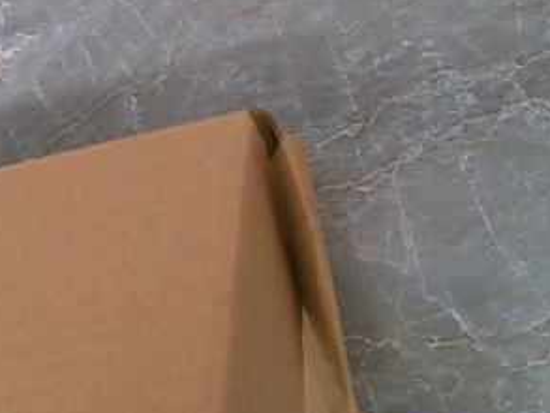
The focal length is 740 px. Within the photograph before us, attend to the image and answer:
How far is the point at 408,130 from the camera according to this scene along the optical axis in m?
0.249

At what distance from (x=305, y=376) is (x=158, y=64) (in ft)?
0.408

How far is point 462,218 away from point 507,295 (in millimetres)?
27

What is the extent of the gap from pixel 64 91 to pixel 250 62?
0.075m

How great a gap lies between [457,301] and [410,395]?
0.108 ft

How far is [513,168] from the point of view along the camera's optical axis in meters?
0.240

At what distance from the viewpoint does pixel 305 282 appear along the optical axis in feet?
0.767

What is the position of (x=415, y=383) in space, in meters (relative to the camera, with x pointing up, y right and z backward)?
(-0.055, 0.043, -0.238)

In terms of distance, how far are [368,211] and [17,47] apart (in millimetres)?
155

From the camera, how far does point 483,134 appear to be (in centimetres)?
24.4

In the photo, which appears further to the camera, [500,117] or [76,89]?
[76,89]

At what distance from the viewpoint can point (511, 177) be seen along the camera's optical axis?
24.0cm

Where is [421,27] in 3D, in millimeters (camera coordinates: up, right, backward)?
(60, 48, -252)

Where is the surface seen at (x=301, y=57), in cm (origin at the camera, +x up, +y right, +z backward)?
(5.2, 0.9, -26.0)

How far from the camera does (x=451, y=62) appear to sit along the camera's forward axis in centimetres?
24.9

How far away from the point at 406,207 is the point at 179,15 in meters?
0.109

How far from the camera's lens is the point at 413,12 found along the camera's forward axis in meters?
0.254

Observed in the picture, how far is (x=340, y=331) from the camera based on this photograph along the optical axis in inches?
9.42

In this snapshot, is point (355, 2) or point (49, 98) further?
point (49, 98)

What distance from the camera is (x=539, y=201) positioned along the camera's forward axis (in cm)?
23.7
